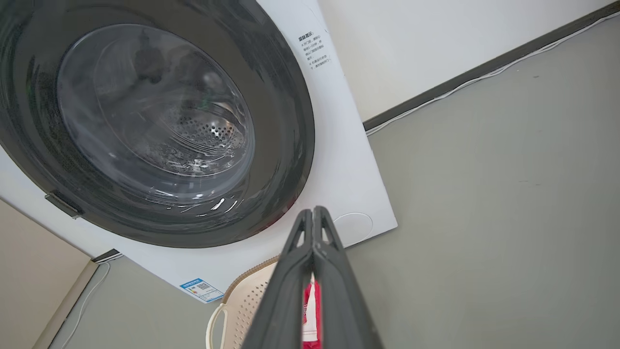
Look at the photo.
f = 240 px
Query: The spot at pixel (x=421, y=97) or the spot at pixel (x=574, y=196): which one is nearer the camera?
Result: spot at pixel (x=574, y=196)
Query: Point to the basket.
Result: (x=241, y=301)
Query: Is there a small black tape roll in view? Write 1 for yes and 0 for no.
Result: 0
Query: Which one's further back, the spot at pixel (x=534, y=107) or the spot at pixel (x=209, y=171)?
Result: spot at pixel (x=534, y=107)
